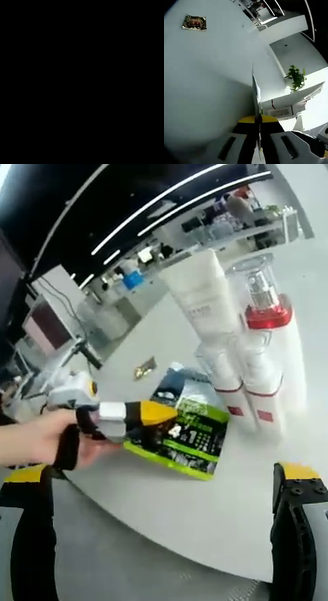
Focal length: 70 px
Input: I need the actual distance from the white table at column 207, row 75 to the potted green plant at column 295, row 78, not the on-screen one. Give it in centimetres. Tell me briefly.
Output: It comes to 97.4 cm.
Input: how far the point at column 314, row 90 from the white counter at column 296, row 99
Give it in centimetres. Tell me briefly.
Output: Somewhere around 5.3 cm.
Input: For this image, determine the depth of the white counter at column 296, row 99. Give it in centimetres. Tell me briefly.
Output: Approximately 14.3 cm.
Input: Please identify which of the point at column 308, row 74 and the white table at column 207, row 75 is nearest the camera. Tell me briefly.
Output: It's the white table at column 207, row 75.
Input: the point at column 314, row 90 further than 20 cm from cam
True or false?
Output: False.
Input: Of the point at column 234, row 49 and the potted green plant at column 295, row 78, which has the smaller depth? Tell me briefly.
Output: The point at column 234, row 49, by the look of it.
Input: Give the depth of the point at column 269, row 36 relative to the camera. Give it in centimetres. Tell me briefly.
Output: I'd say 230.6 cm.
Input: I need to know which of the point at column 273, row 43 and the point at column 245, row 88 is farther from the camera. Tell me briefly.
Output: It would be the point at column 273, row 43.
